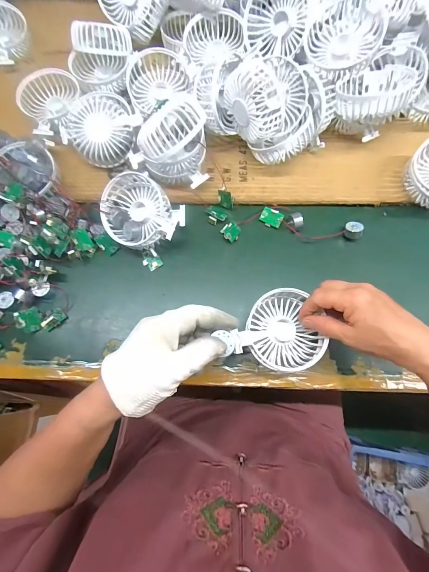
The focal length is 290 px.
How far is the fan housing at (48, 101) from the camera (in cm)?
43.2
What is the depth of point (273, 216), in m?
0.400
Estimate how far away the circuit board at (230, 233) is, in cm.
39.7
